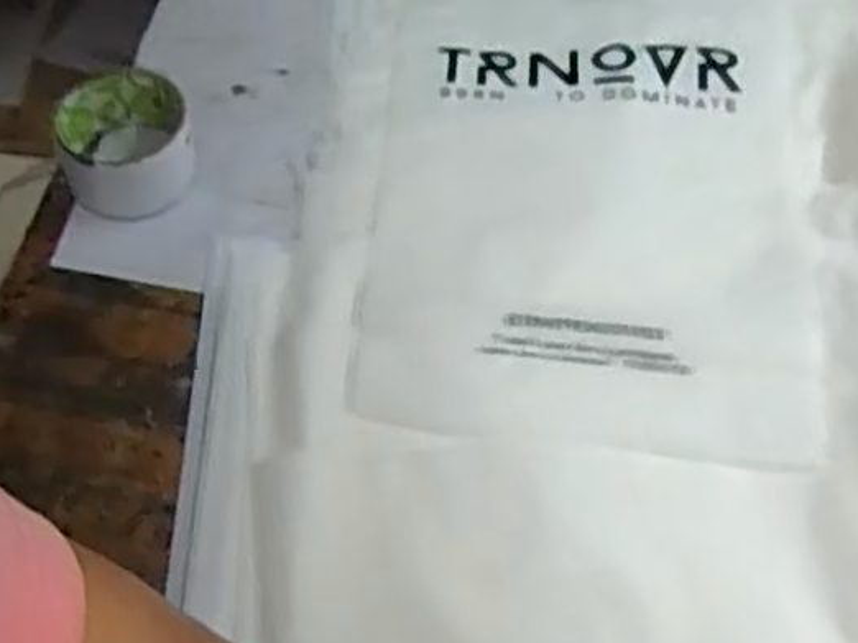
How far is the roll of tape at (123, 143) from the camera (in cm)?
63.6
